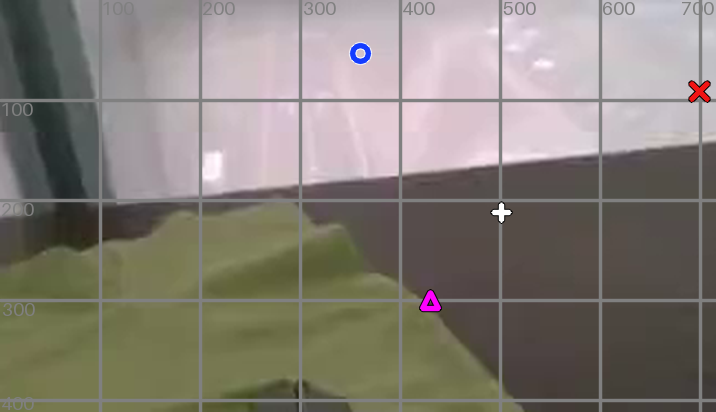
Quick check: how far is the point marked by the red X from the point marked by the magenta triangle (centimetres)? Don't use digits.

forty-nine centimetres

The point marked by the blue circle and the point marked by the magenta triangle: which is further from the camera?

the point marked by the blue circle

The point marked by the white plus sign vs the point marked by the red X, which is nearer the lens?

the point marked by the white plus sign

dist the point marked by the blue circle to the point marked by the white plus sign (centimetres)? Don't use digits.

twenty-six centimetres

